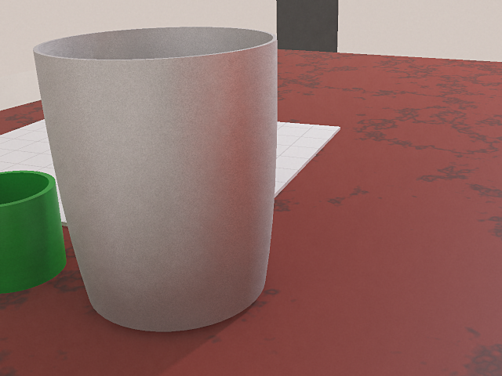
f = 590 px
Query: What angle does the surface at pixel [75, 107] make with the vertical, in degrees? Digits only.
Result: 1
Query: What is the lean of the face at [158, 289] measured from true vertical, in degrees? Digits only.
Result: 6
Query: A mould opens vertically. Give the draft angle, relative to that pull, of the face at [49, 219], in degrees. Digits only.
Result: 1
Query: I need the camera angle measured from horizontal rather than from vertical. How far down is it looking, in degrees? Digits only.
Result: 21
